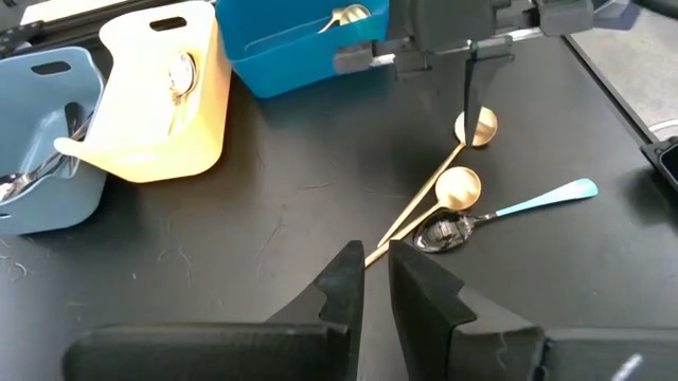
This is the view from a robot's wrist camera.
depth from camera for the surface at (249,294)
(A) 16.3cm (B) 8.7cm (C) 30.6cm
C

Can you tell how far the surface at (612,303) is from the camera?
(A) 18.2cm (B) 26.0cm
B

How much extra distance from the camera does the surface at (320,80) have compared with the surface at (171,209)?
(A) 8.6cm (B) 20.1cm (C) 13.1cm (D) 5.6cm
D

